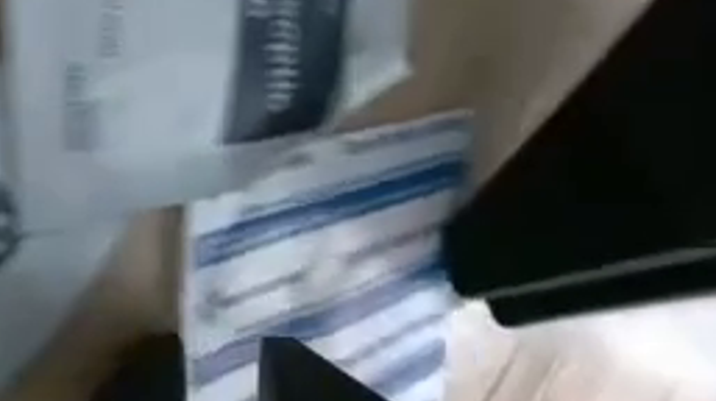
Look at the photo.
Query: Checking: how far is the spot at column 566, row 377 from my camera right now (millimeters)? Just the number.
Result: 187
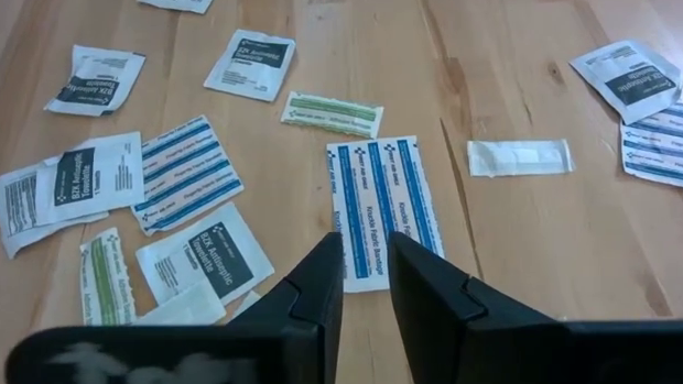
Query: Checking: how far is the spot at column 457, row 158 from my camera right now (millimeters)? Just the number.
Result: 210
